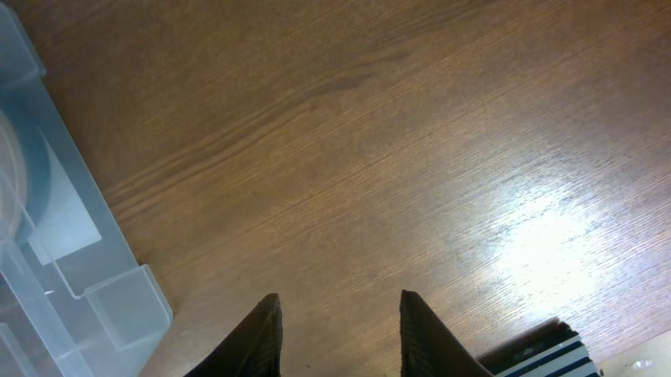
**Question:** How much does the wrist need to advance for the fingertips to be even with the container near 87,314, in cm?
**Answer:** 19.2 cm.

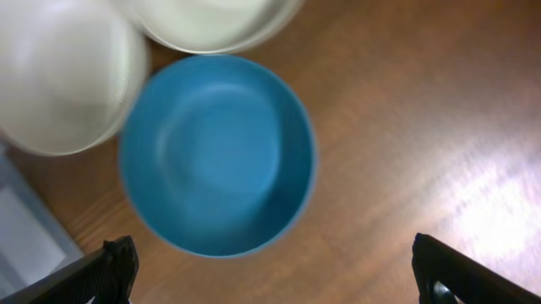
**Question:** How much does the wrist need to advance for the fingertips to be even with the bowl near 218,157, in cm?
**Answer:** 21.4 cm.

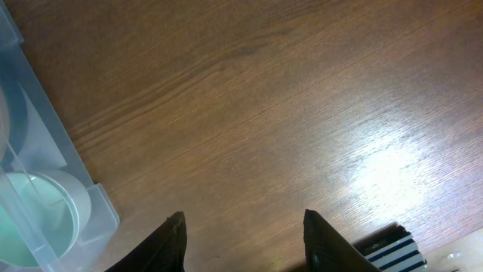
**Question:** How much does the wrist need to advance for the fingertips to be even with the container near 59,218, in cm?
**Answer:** 18.1 cm.

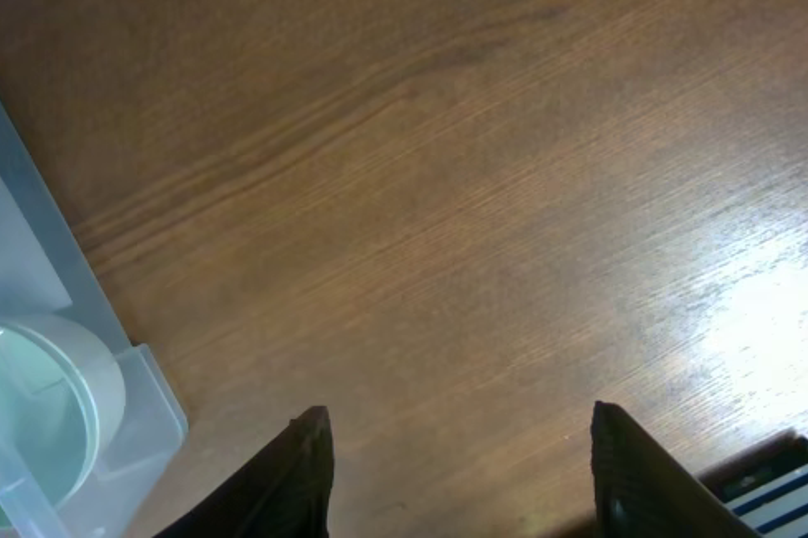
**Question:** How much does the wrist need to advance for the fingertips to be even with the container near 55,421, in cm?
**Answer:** 17.8 cm.

